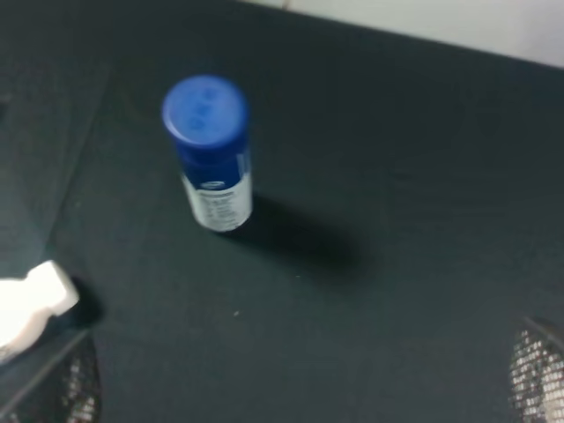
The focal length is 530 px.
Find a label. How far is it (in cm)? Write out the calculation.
Pixel: (220, 211)
Edge pixels: (190, 204), (251, 201)
Apparent size = sqrt((251 - 190)**2 + (204 - 201)**2) = 61 px
True size ~ 4.9 cm
Depth = focal length * true size / apparent size = 530 * 4.9 / 61 = 42.6 cm
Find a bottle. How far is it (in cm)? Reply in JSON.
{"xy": [204, 107], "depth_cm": 31.2}
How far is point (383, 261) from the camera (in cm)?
47.2
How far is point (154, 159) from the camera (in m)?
0.491
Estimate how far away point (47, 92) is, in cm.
50.7
